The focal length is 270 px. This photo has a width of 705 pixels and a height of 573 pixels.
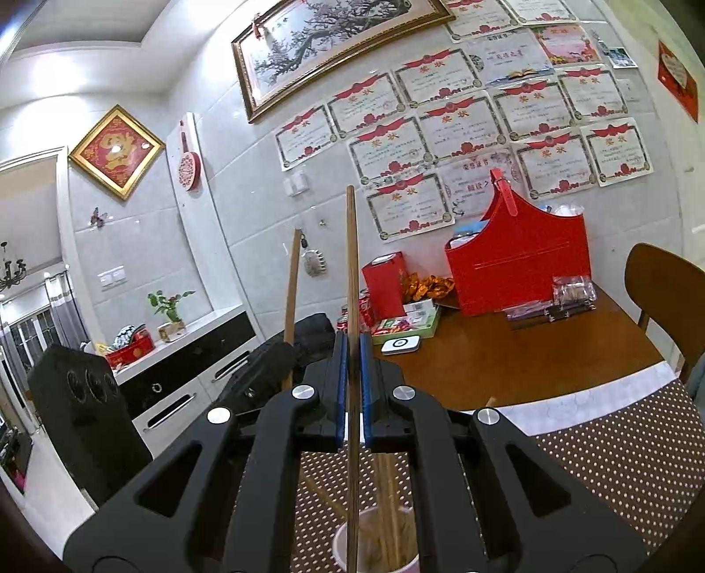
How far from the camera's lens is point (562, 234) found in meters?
0.532

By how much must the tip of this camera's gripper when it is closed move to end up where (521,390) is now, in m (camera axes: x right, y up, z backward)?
(0.282, -0.165, -0.235)

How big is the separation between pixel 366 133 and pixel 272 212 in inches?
21.28

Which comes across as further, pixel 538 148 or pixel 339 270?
pixel 339 270

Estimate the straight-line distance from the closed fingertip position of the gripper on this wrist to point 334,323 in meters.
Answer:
1.051

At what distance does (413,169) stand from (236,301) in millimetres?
1124

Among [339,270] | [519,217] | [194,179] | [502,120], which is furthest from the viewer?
[194,179]

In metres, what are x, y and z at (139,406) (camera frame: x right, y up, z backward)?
(-0.870, -0.546, -0.735)

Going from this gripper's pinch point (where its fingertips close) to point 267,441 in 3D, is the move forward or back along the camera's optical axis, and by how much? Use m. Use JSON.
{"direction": "back", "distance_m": 0.072}

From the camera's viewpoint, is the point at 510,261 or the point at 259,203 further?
the point at 259,203

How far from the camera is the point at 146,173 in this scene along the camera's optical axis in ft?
3.998

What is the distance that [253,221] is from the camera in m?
1.212

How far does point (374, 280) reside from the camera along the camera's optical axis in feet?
2.838

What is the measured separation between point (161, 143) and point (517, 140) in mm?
1931

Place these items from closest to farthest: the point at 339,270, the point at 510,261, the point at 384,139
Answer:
1. the point at 510,261
2. the point at 384,139
3. the point at 339,270

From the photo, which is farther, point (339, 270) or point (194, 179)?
point (194, 179)

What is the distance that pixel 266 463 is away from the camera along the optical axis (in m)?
0.050

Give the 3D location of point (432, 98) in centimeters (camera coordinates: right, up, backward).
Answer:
(25.9, 56.8, -73.9)

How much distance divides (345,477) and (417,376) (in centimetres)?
27.5

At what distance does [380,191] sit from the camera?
922 millimetres

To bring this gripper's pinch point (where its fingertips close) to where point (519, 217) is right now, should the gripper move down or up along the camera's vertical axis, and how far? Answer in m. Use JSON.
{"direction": "up", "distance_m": 0.167}

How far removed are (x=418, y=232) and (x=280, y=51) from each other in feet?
3.274

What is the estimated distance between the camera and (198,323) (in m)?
1.240

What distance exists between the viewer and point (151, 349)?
94.4 cm

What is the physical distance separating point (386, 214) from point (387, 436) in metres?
0.908

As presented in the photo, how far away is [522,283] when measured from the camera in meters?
0.615

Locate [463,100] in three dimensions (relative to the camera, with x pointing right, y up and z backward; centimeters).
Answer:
(35.2, 55.1, -70.1)
